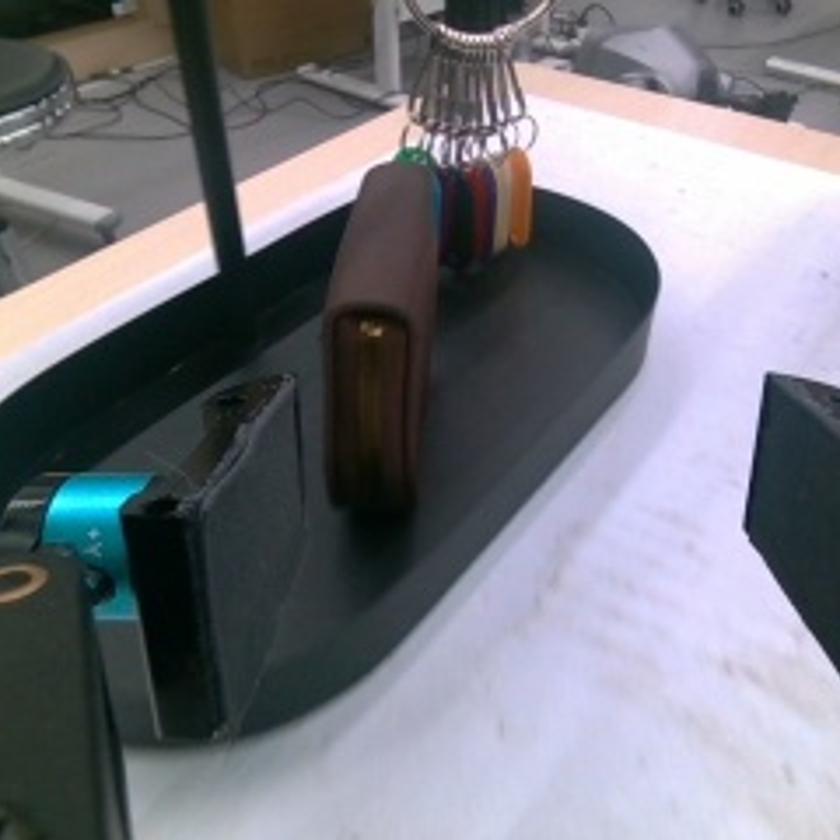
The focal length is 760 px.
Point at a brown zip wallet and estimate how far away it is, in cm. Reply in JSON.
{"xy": [383, 288], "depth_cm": 19.7}
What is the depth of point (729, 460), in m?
0.276
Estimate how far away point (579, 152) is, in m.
0.471
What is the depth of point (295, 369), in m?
0.308
